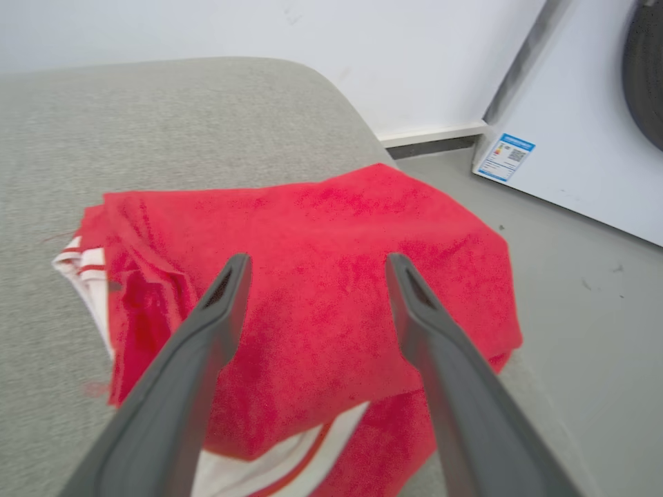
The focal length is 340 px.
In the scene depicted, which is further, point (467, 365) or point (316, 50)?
point (316, 50)

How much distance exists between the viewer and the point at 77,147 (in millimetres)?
215

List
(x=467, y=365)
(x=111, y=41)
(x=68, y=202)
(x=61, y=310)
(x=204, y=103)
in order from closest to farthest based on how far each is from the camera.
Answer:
(x=467, y=365) → (x=61, y=310) → (x=68, y=202) → (x=204, y=103) → (x=111, y=41)

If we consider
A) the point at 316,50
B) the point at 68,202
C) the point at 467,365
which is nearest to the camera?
the point at 467,365

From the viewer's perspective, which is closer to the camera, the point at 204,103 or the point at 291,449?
the point at 291,449

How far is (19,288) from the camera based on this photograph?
0.502ft

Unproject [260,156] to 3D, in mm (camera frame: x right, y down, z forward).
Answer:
(-53, -69, 248)

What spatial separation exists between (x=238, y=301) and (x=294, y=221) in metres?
0.104

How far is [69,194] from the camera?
190mm

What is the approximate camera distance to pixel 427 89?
705 millimetres

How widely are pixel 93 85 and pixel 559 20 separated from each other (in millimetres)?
763

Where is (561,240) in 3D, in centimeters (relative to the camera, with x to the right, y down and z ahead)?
(56.8, -2.0, 85.5)

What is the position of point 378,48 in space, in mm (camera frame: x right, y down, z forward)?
(81, -354, 590)

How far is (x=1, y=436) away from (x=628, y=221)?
46.39 inches

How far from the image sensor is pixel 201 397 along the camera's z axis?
6.9 centimetres

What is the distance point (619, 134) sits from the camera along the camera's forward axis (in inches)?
28.12

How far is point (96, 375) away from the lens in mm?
142

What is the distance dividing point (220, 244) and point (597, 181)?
3.136 ft

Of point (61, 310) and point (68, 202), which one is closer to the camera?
point (61, 310)

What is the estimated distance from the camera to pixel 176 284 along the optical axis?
14.0 cm

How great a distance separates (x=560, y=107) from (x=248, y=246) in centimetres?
80.4

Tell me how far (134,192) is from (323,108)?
208mm

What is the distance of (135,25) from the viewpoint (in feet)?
1.394
